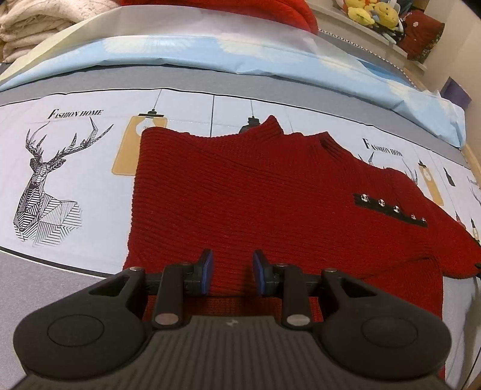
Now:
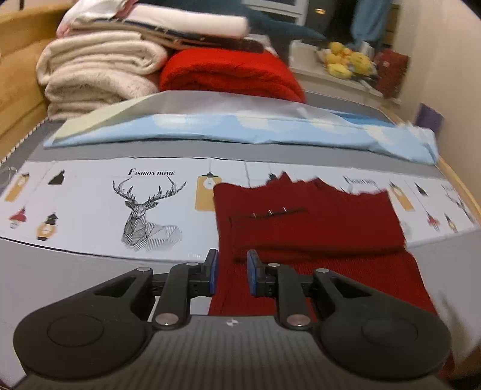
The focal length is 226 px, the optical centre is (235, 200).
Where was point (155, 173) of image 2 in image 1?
[79, 114]
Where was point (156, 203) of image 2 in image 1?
[63, 161]
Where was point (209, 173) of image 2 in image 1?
[152, 111]
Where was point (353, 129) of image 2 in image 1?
[375, 79]
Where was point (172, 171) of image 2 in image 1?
[100, 110]
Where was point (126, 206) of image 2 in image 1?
[30, 167]
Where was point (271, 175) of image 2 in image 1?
[251, 120]
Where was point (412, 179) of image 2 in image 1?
[441, 161]
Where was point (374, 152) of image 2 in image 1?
[399, 114]
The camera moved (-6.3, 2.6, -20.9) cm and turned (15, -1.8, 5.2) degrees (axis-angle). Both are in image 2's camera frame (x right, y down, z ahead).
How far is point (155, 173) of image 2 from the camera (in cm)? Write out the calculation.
In image 1: (79, 114)
Lens distortion: too large to triangulate
Estimated depth ≈ 53.3 cm
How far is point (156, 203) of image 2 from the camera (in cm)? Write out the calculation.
In image 1: (63, 161)
Lens distortion: too large to triangulate
Estimated depth ≈ 46.0 cm
